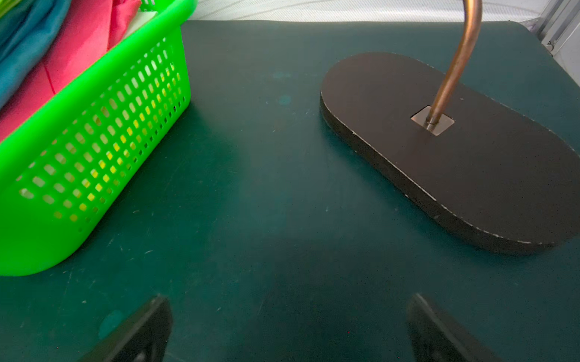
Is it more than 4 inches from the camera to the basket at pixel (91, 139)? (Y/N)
Y
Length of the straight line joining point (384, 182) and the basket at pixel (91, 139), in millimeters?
That's roughly 214 millimeters.
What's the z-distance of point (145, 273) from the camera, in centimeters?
Around 16.8 centimeters.
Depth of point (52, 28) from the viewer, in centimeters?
I'd estimate 17.9 centimeters.
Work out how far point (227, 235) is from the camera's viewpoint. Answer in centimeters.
Looks like 18.2 centimeters.
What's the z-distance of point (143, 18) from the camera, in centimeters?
It's 21.6 centimeters away.
